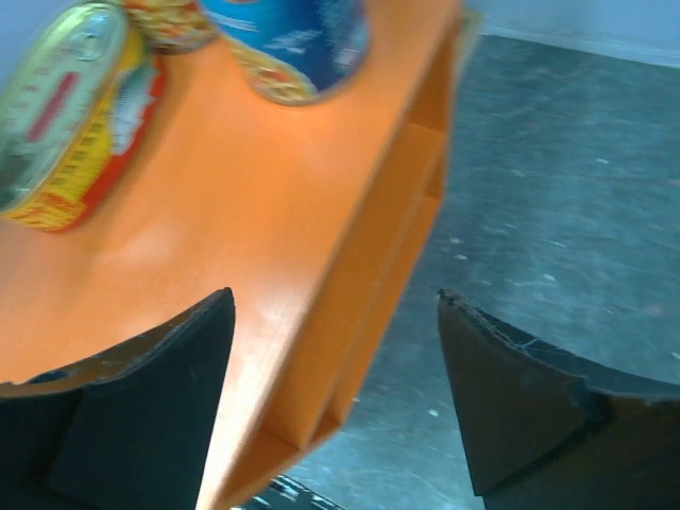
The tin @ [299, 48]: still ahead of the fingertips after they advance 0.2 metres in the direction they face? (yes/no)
No
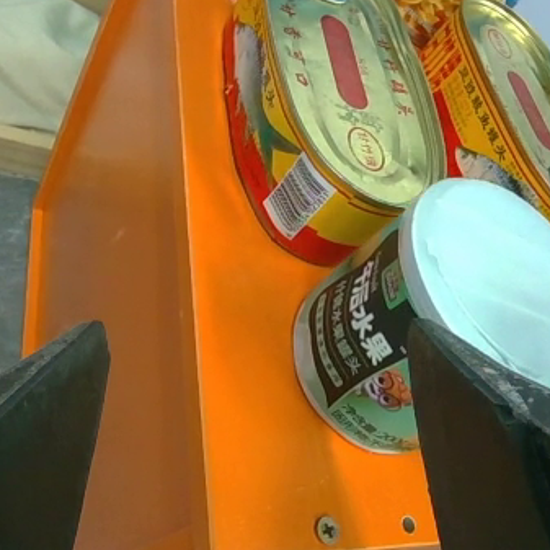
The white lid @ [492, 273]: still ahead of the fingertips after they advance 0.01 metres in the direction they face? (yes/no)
Yes
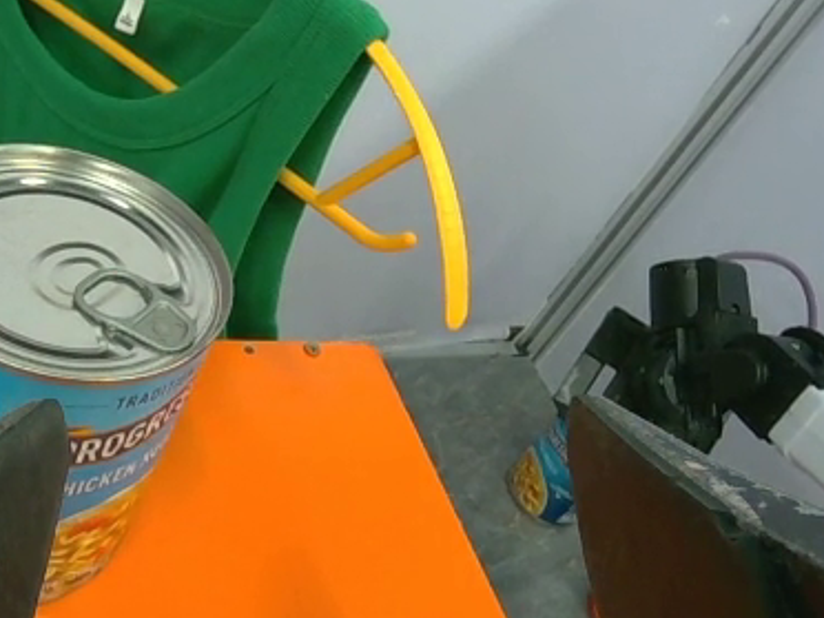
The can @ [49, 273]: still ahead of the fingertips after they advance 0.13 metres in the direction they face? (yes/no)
No
